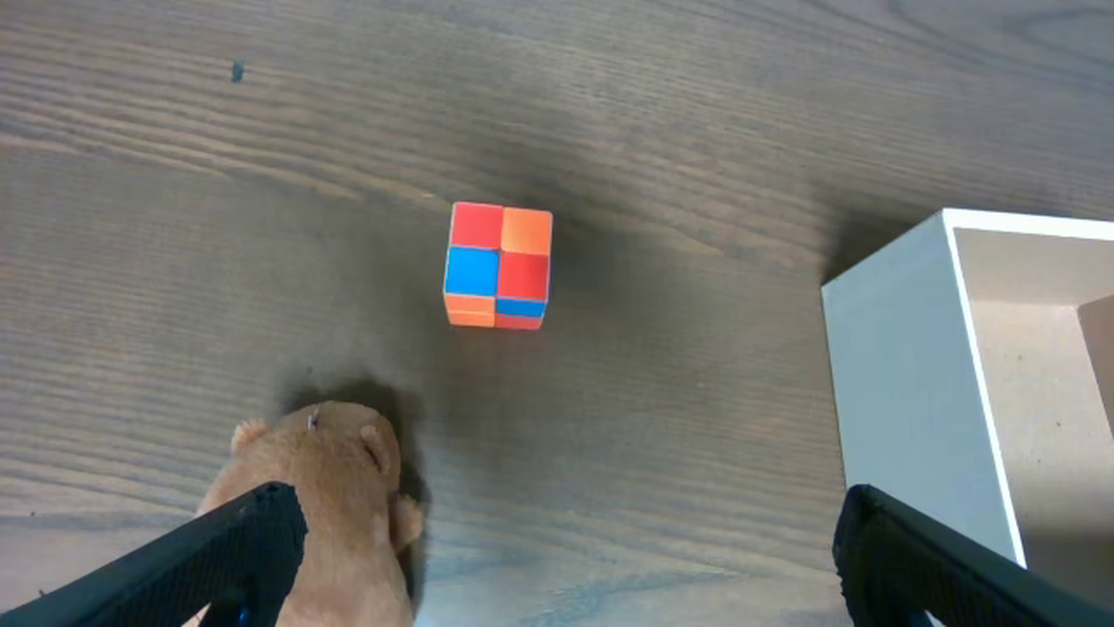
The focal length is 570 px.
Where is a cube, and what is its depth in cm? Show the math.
Pixel: (500, 235)
Edges: (446, 262), (548, 270)
Apparent span = sqrt((548 - 446)**2 + (270 - 262)**2) = 102 px
Real span ~ 4.9 cm
Depth = focal length * real span / apparent span = 570 * 4.9 / 102 = 27.4 cm
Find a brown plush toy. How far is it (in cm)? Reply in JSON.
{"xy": [326, 451], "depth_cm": 21.8}
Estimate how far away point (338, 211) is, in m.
0.325
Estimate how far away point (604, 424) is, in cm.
30.7
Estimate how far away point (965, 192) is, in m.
0.390
